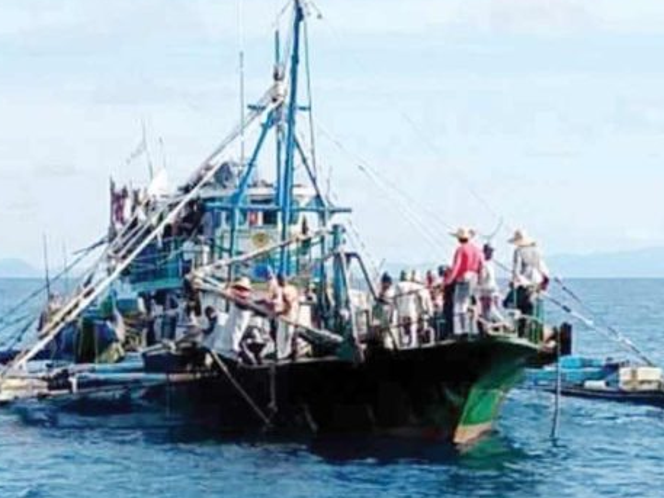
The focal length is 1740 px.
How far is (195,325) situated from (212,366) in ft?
10.5

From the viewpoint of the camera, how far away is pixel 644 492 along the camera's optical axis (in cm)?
3654

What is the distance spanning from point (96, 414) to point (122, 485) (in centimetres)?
1109

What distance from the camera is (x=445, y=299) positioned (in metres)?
38.2

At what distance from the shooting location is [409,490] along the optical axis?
115ft

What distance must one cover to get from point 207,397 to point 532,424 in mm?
9372

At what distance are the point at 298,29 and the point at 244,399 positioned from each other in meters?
11.6

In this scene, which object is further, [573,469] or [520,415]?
[520,415]

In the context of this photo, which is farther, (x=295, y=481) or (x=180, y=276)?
(x=180, y=276)

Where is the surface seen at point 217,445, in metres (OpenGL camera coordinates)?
(-2.72, -4.65, -41.39)

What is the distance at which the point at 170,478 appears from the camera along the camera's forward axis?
36819mm

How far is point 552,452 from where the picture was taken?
41.9m

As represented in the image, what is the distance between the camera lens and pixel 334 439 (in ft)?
134

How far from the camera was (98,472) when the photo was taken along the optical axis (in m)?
37.9

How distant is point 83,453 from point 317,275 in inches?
426

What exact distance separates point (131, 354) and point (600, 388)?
46.1ft

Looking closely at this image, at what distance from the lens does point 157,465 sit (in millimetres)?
38779

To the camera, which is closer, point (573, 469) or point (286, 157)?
point (573, 469)

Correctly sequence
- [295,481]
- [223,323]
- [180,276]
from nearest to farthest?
[295,481] < [223,323] < [180,276]

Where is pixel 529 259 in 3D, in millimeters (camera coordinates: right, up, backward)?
(4615, -237, -40850)

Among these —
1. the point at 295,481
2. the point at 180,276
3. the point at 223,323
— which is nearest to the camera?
the point at 295,481

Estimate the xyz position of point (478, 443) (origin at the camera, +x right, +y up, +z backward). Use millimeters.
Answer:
(3474, -4611, -41446)

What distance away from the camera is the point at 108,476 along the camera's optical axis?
37262mm
